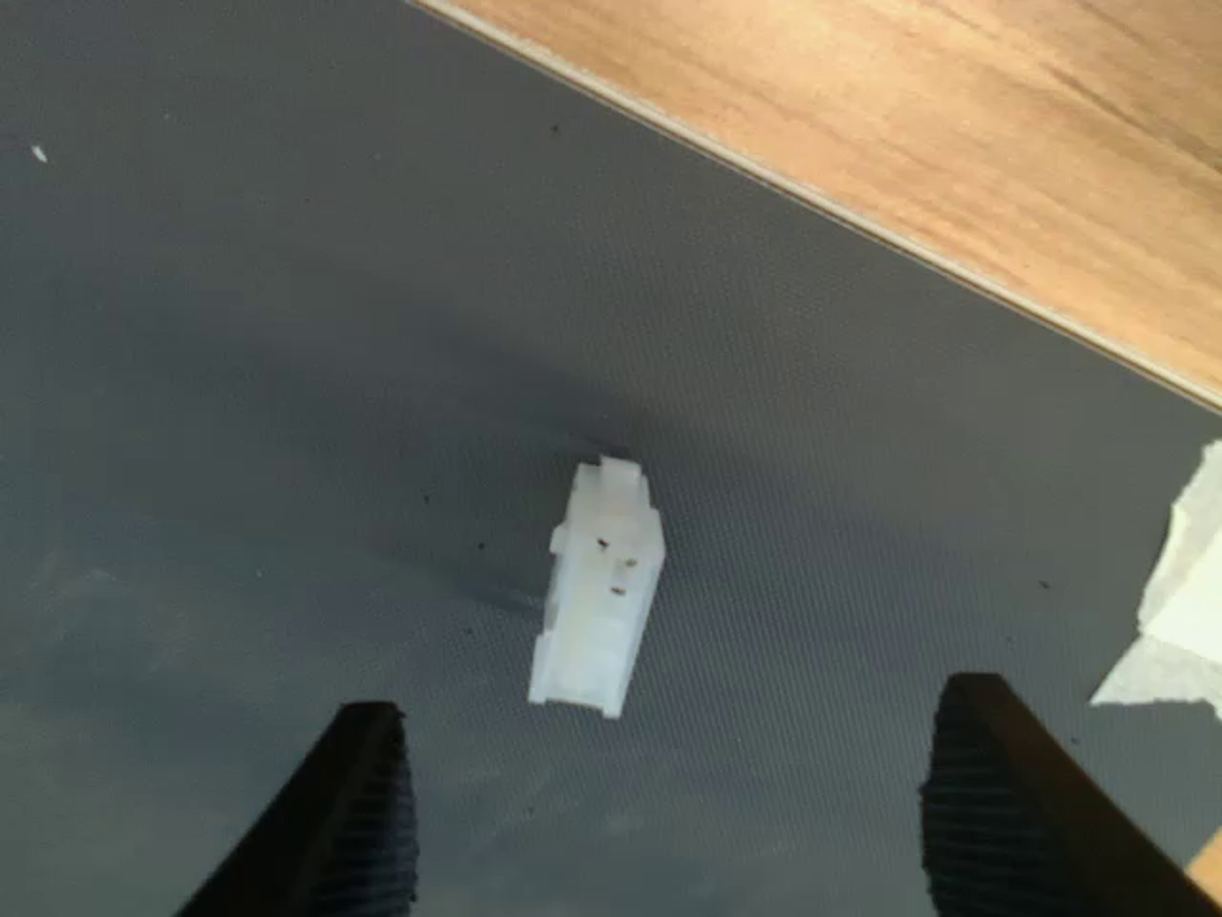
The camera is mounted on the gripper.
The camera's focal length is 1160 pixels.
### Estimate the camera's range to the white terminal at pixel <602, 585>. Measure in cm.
14.0 cm

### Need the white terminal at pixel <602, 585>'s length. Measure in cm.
3.2 cm

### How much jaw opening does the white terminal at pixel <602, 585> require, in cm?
1.3 cm

